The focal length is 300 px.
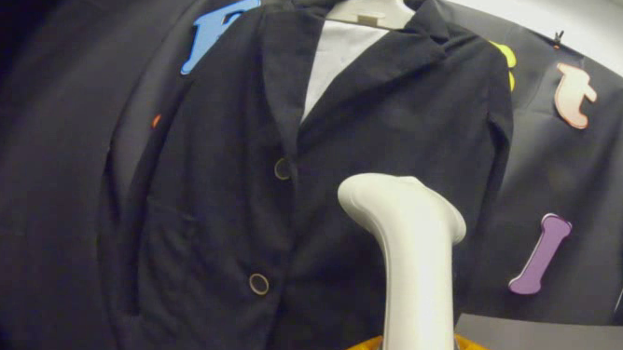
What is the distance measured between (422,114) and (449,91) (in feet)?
0.132

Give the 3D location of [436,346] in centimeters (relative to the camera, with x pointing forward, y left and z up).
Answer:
(8.4, -4.0, -7.1)

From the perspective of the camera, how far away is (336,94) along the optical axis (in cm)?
23.3

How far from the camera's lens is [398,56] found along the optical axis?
238 mm

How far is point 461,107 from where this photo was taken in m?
0.232

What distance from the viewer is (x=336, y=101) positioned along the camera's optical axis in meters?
0.232

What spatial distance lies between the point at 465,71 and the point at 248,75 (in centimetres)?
20.3

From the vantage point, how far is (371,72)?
234mm

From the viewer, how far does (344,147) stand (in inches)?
9.12

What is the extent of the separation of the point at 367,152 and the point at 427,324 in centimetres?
15.8

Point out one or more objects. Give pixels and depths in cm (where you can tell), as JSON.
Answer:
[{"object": "hanger", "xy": [377, 8]}, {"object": "dark jacket", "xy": [283, 204]}, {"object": "garment steamer", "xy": [411, 316], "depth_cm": 9.6}]

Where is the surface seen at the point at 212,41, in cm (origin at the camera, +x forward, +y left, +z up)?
(67.8, 30.0, 39.8)

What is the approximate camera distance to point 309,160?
0.234 m

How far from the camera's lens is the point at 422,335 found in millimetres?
88

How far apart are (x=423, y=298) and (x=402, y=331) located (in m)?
0.018
